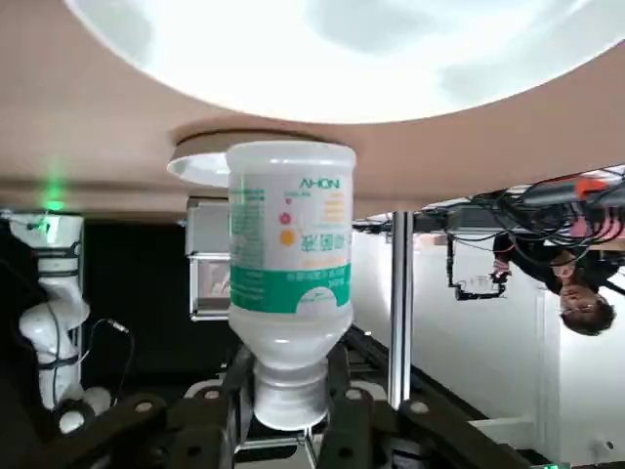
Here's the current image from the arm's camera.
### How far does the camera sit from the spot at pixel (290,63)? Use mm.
approximately 179 mm

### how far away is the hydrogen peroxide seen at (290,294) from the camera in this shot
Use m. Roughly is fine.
approximately 0.12 m

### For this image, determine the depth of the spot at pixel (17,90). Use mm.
approximately 238 mm

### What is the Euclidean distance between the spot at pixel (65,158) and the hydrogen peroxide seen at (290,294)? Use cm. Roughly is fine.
approximately 43 cm

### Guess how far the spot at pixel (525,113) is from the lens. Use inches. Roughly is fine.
approximately 10 in

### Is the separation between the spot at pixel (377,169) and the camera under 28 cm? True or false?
false

